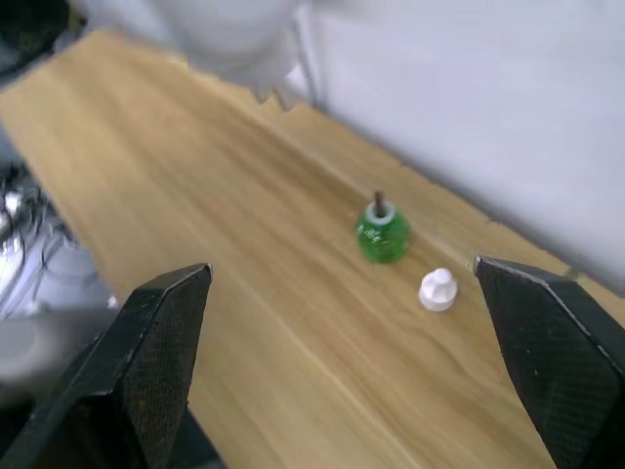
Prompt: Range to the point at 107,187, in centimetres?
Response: ~41.7 centimetres

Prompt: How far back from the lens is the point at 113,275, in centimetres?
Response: ~35.4 centimetres

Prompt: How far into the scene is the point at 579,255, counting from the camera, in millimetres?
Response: ~323 millimetres

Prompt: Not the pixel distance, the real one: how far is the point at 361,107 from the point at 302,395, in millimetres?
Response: ~292 millimetres

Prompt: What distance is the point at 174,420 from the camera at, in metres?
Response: ~0.074 metres

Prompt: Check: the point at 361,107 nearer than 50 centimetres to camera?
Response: yep

